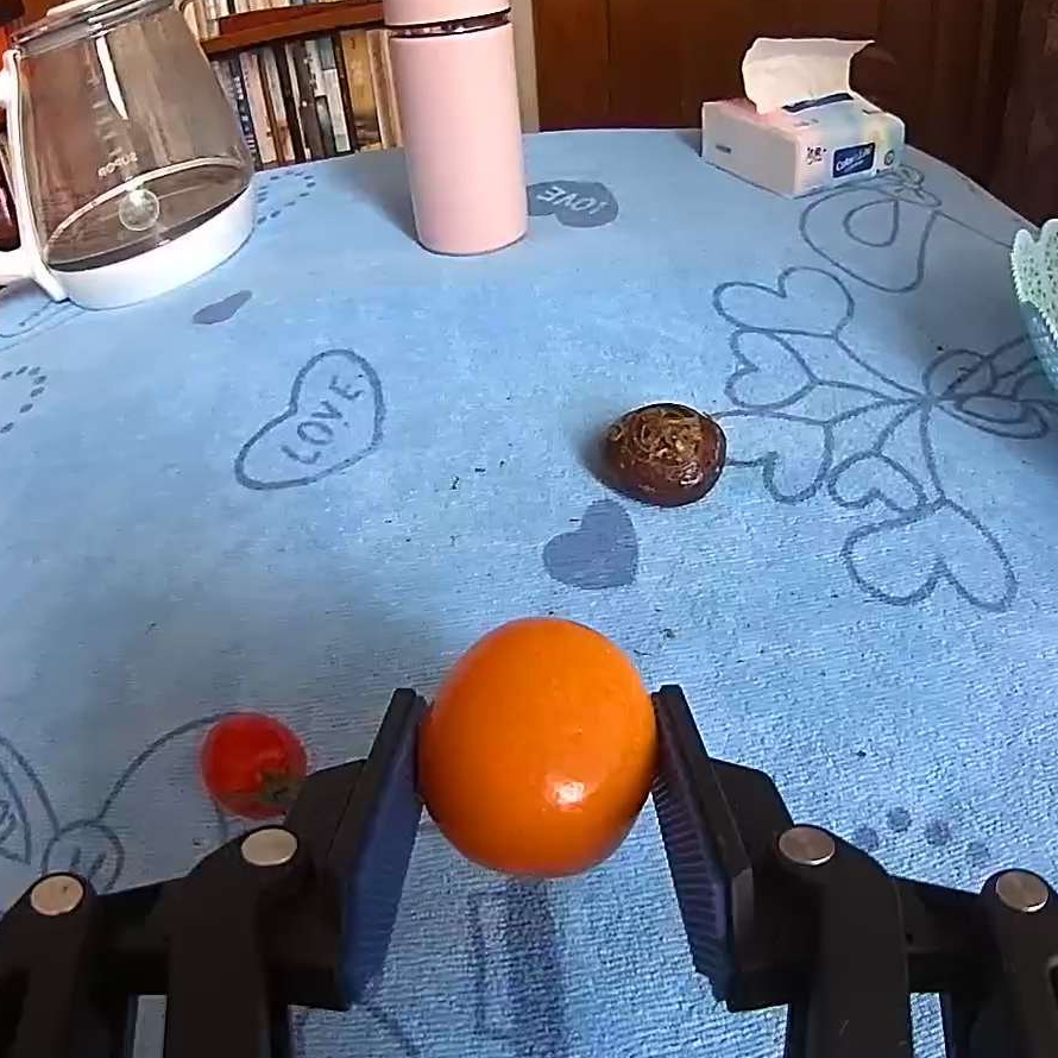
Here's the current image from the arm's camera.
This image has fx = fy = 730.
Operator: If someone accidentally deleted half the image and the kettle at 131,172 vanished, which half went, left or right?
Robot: left
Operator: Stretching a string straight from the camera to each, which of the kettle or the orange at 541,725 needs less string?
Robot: the orange
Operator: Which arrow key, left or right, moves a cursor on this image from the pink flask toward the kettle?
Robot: left
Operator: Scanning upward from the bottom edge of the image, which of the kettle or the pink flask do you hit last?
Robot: the pink flask
